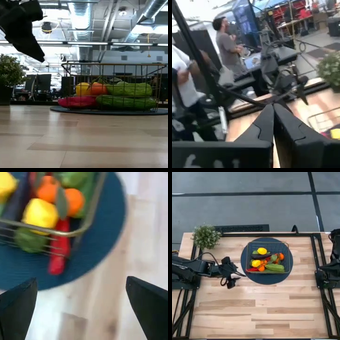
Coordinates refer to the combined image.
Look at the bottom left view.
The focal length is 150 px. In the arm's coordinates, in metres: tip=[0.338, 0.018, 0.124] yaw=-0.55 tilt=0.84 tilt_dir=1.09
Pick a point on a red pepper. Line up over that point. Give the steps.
Red pepper: pixel (59, 248)
Where the gripper would land: (81, 311)
Offset right in the image ~ -0.030 m
Offset up in the image ~ 0.089 m
Image right, in the arm's axes = (cos(yaw), sin(yaw)) = (cos(-0.55), sin(-0.55)) = (0.853, -0.523)
Image up, in the arm's axes = (-sin(yaw), cos(yaw)) = (0.523, 0.853)
Move = offset right * image right + offset up * image up = -0.030 * (0.853, -0.523) + 0.089 * (0.523, 0.853) = (0.021, 0.092) m
New position = tip + move = (0.338, 0.018) + (0.021, 0.092) = (0.359, 0.110) m
Length of the move = sqrt(0.021**2 + 0.092**2) = 0.094 m
Lined up before the move (within 0.02 m)? 0.094 >= 0.02, so no
